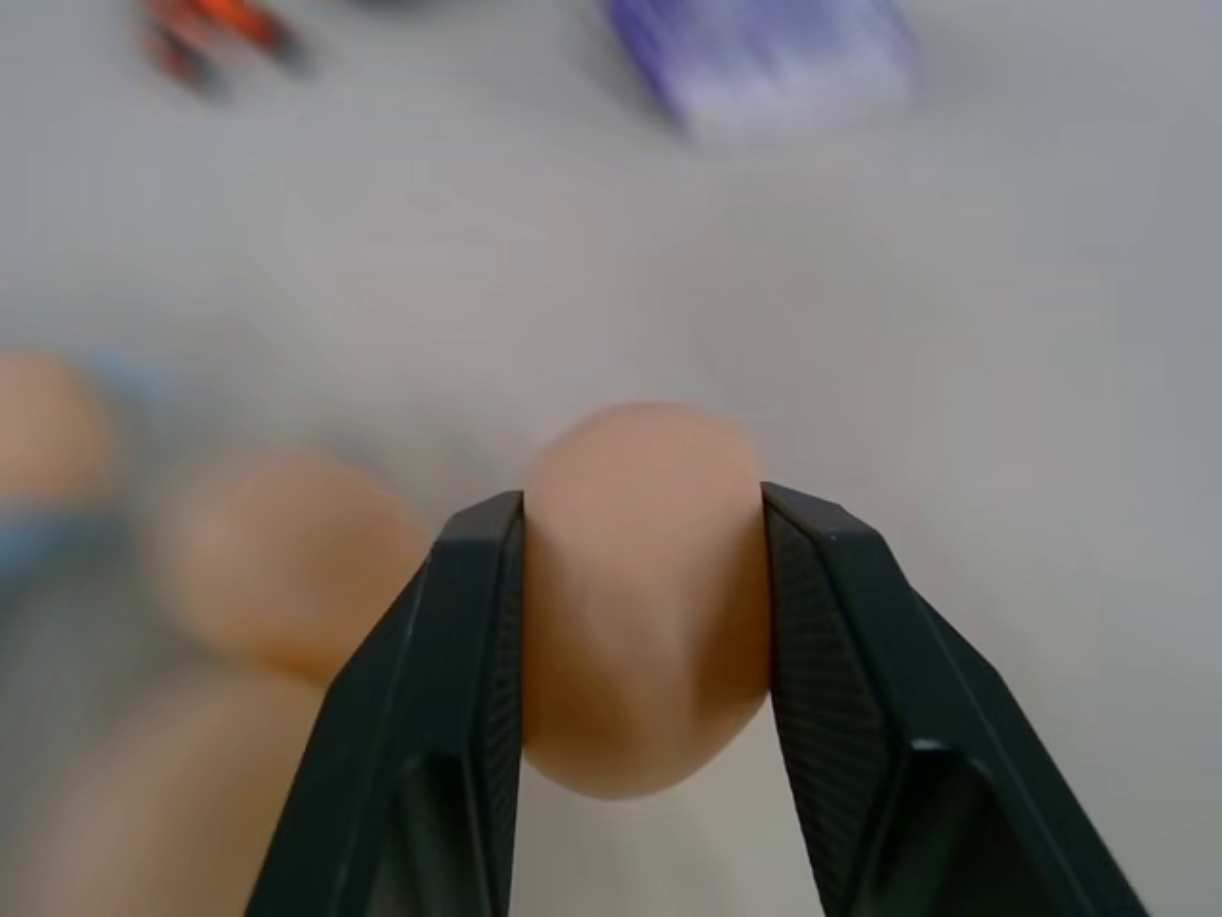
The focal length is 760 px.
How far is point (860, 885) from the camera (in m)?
0.065
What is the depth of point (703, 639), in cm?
8.3
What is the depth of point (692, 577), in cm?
8.3
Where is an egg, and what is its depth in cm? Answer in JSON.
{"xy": [646, 635], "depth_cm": 8.1}
